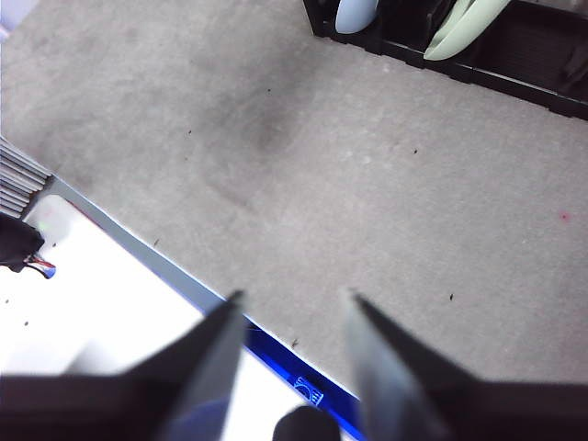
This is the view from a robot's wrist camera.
dist the surface at (440, 398) to the surface at (163, 206) ... 20.0 inches
distance from camera to the surface at (194, 43) ... 24.5 inches
the surface at (163, 206) depth from viewpoint ... 21.0 inches
the surface at (73, 138) depth (from camera) ... 24.4 inches
farther of the surface at (435, 176) and the surface at (440, 398) ... the surface at (435, 176)
